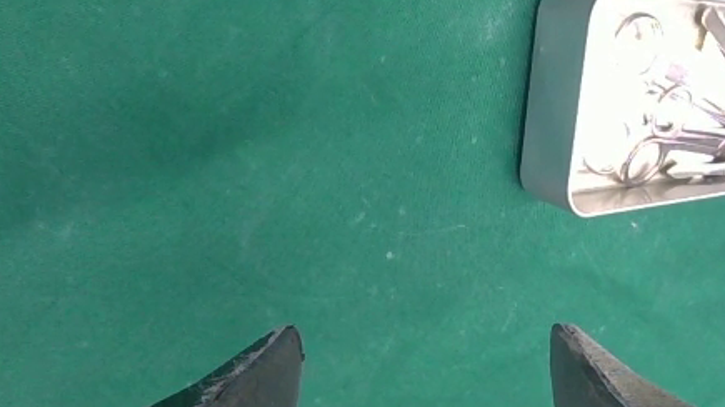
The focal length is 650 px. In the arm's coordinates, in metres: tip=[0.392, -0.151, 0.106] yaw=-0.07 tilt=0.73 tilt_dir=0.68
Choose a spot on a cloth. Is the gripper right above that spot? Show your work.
Cloth: pixel (224, 50)
Spot straight below the gripper: (289, 214)
Gap right in the picture ~ -0.016 m
Gap up in the picture ~ 0.054 m
Picture right, in the arm's axes = (cos(yaw), sin(yaw)) = (cos(-0.07), sin(-0.07)) = (0.998, -0.070)
Picture up, in the arm's axes = (-sin(yaw), cos(yaw)) = (0.070, 0.998)
Move = gap right * picture right + gap up * picture up = -0.016 * (0.998, -0.070) + 0.054 * (0.070, 0.998) = (-0.012, 0.055) m
New position = tip + move = (0.392, -0.151) + (-0.012, 0.055) = (0.380, -0.096) m
Distance to move = sqrt((-0.012)**2 + 0.055**2) = 0.056 m
Lined up (within 0.02 m)? 0.056 >= 0.02, so no
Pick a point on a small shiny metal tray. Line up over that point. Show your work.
Small shiny metal tray: pixel (579, 84)
Spot straight below the gripper: (289, 214)
Gap right in the picture ~ 0.102 m
Gap up in the picture ~ 0.039 m
Picture right, in the arm's axes = (cos(yaw), sin(yaw)) = (cos(-0.07), sin(-0.07)) = (0.998, -0.070)
Picture up, in the arm's axes = (-sin(yaw), cos(yaw)) = (0.070, 0.998)
Move = gap right * picture right + gap up * picture up = 0.102 * (0.998, -0.070) + 0.039 * (0.070, 0.998) = (0.105, 0.032) m
New position = tip + move = (0.392, -0.151) + (0.105, 0.032) = (0.497, -0.119) m
Distance to move = sqrt(0.105**2 + 0.032**2) = 0.110 m
Lined up before moving (within 0.02 m)? 0.110 >= 0.02, so no
